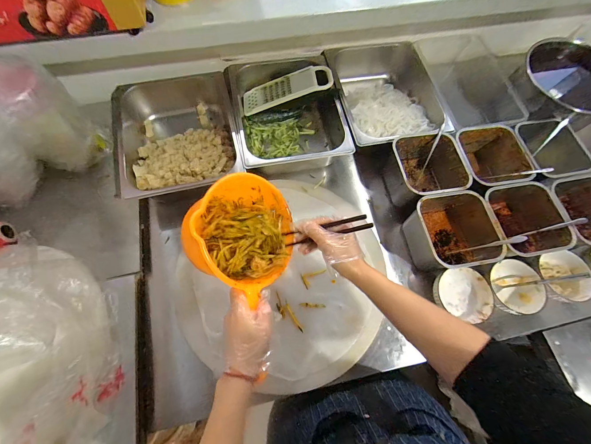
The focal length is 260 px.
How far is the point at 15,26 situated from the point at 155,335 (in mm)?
673

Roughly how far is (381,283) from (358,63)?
697 mm

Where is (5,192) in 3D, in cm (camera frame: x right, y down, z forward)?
(-61.3, -6.1, 55.5)

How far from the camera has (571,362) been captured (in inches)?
21.86

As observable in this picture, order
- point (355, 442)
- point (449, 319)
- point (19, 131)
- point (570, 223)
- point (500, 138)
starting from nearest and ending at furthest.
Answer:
point (449, 319) → point (355, 442) → point (19, 131) → point (570, 223) → point (500, 138)

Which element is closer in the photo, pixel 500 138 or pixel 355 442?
pixel 355 442

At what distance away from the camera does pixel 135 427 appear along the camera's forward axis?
47.0 centimetres

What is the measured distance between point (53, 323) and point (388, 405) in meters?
0.54

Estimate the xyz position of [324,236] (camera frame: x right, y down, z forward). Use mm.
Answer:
(45, 22, 408)

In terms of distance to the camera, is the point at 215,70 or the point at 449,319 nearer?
the point at 449,319

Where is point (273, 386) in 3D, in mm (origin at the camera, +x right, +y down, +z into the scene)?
(-42, 316, 506)

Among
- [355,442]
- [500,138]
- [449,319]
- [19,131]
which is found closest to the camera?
[449,319]

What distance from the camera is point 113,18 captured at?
0.47m

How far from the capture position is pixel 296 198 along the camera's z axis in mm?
658

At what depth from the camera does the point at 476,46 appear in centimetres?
84.2

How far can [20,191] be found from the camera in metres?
0.57

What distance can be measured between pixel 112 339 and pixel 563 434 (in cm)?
75.0

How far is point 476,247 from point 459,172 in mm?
179

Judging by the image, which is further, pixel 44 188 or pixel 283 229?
pixel 44 188

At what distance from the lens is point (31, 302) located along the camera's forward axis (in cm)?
40.5

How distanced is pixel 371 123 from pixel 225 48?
43.2cm

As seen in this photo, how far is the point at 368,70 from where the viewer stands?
816 mm

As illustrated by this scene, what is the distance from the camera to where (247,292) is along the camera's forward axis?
0.40m
